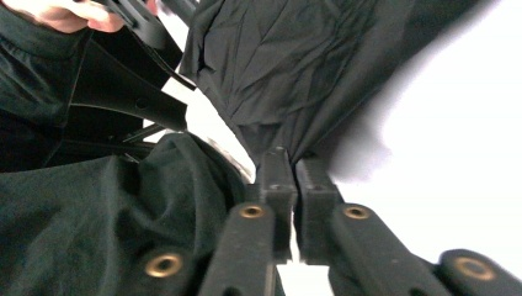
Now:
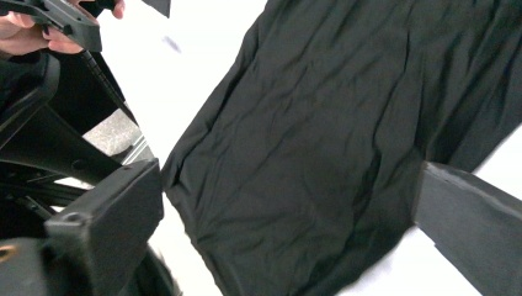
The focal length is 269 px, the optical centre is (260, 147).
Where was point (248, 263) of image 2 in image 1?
[278, 121]
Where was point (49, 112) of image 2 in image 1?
[102, 52]
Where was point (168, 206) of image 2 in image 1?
[197, 94]
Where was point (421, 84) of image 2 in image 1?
out of view
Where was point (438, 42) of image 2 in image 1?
out of view
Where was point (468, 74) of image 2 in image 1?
out of view
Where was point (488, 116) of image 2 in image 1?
out of view
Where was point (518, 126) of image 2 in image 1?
out of view
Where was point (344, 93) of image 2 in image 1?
out of view
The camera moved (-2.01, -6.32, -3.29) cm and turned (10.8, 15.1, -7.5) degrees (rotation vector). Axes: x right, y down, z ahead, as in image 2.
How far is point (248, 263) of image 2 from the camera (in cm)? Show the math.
Match in image 1: (278, 121)
Lens distortion: small
Corrected for the turn = (278, 121) rotated by (-10.8, -15.1, 7.5) degrees = (206, 170)
Disparity in y = 170 - 263 = -93 px
Pixels from centre = 170 - 147 = 23 px
Depth = (focal length * move down - pixels from centre * move ahead) / disparity = (269 * (-6.32) - 23 * (-3.29)) / (-93) = (-1700.08 - (-75.67)) / (-93) = -1624.41 / (-93) = 17.5 cm
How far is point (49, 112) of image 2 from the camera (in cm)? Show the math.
Match in image 1: (102, 52)
Lens distortion: small
Corrected for the turn = (102, 52) rotated by (-10.8, -15.1, 7.5) degrees = (15, 65)
Disparity in y = 65 - 112 = -47 px
Pixels from centre = 65 - 147 = -82 px
Depth = (focal length * move down - pixels from centre * move ahead) / disparity = (269 * (-6.32) - (-82) * (-3.29)) / (-47) = (-1700.08 - 269.78) / (-47) = -1969.86 / (-47) = 41.9 cm
